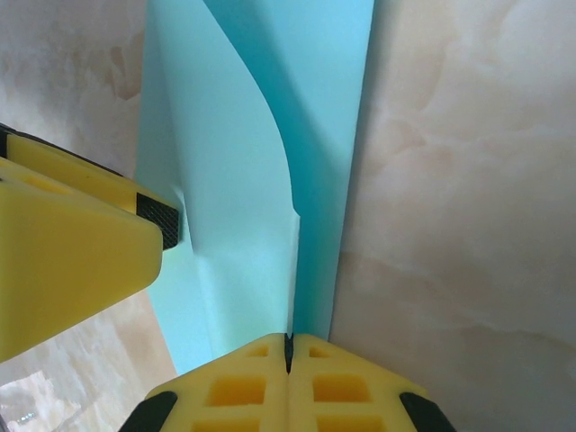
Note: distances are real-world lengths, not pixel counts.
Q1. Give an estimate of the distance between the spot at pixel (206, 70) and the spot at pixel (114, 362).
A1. 13.8 cm

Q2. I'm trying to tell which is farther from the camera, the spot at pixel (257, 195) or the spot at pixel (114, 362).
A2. the spot at pixel (114, 362)

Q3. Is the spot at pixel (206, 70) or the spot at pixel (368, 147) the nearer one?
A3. the spot at pixel (368, 147)

